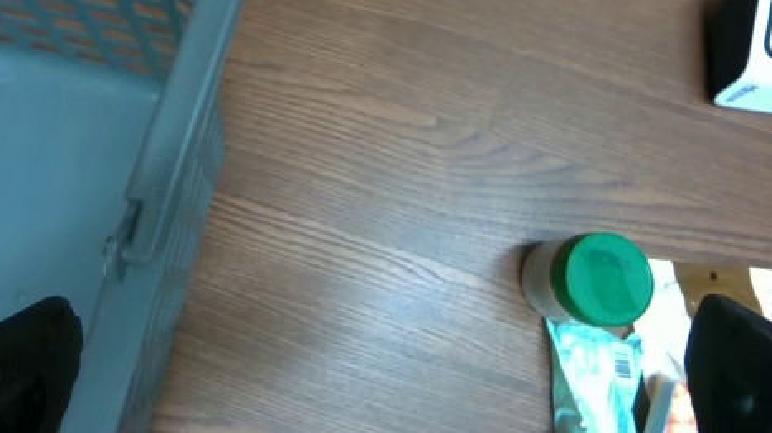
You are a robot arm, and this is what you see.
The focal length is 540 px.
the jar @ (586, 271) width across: 2.4 in.
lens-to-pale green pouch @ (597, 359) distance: 16.5 in.
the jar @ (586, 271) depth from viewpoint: 14.8 in.
